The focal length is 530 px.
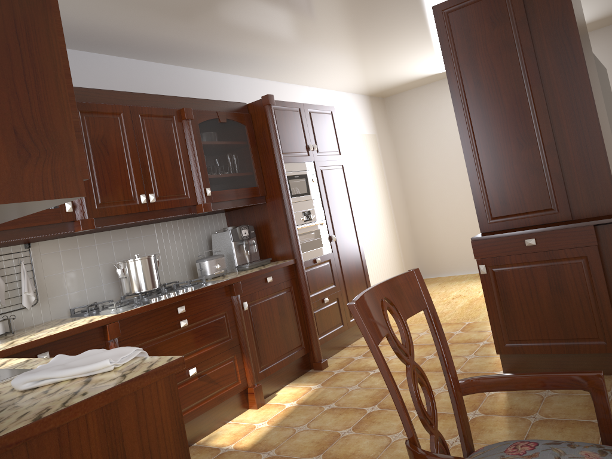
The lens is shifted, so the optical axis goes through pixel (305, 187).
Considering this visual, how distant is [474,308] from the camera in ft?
15.5

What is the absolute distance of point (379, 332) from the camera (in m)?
0.99

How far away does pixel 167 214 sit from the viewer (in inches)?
126

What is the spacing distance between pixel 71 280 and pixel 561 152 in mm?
2868

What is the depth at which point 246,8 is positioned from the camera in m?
3.30

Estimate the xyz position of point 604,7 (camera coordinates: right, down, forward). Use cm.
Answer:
(275, -166, 487)

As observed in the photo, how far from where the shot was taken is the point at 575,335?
108 inches

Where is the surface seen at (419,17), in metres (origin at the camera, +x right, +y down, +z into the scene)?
(0.89, -1.32, 4.12)

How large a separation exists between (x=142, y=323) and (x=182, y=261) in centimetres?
105

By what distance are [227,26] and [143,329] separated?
200 centimetres

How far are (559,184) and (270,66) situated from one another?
2.65 meters

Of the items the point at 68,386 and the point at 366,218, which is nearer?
the point at 68,386

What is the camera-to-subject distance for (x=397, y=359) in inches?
145

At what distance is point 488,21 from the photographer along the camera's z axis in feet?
9.93

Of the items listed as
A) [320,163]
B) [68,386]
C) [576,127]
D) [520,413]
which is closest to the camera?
[68,386]

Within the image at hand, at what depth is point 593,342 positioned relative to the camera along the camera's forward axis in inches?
106

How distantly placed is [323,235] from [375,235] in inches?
79.6

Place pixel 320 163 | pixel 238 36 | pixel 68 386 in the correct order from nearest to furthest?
1. pixel 68 386
2. pixel 238 36
3. pixel 320 163

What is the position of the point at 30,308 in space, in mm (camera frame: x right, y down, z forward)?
(-1496, 660, 2872)

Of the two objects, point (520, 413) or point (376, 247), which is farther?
point (376, 247)

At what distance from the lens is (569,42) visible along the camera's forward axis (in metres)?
2.82

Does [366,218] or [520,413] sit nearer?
[520,413]

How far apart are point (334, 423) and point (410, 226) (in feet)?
14.6
